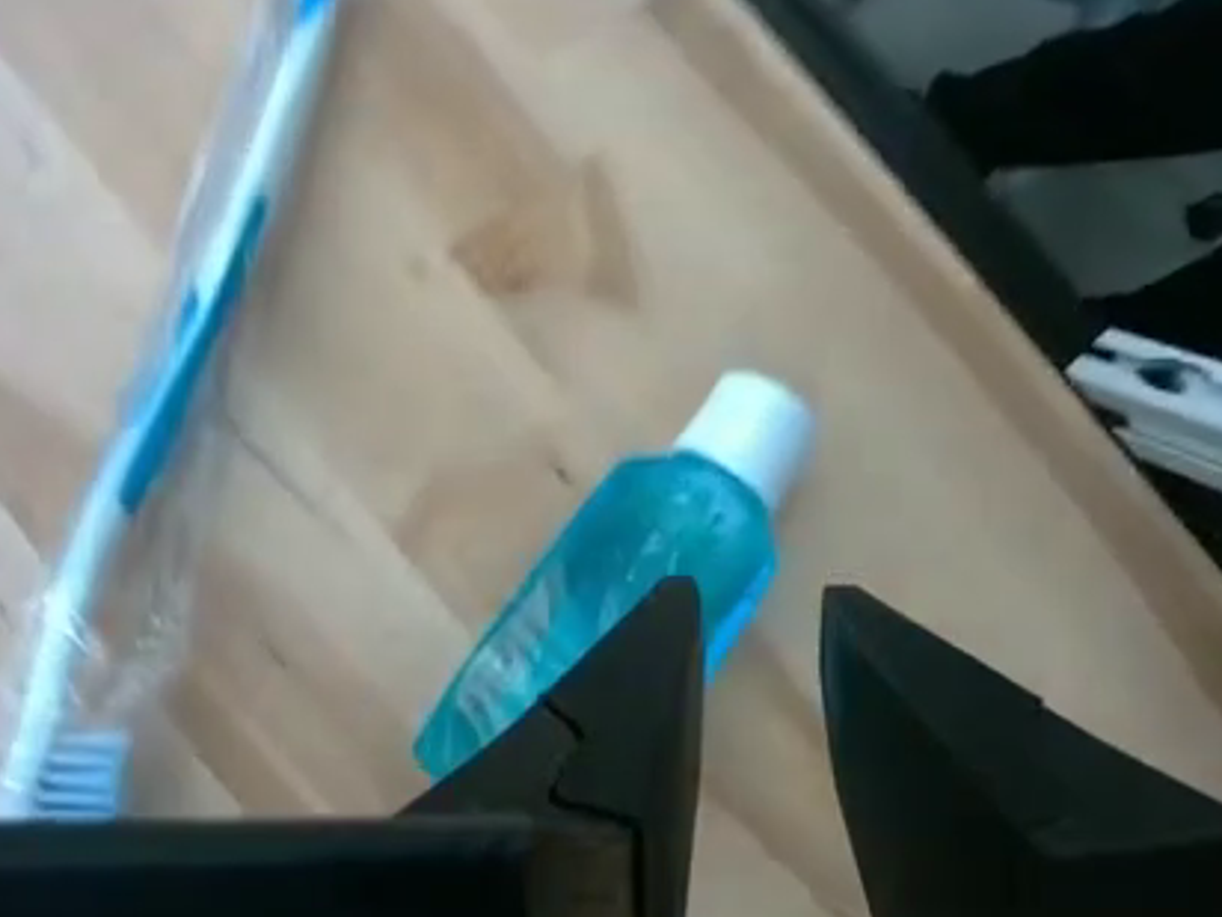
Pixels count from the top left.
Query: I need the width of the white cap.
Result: 2.3 cm
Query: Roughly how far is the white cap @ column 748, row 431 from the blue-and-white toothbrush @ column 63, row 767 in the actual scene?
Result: 12.4 cm
